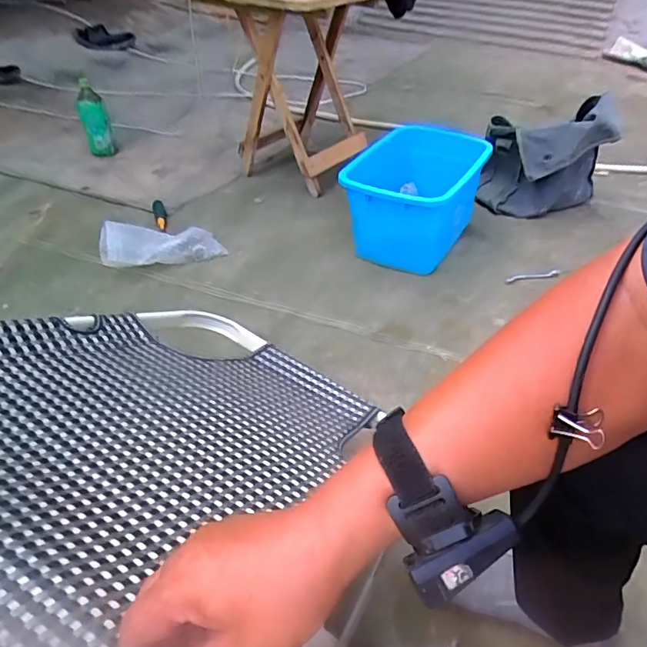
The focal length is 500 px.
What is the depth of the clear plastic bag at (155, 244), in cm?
121.7
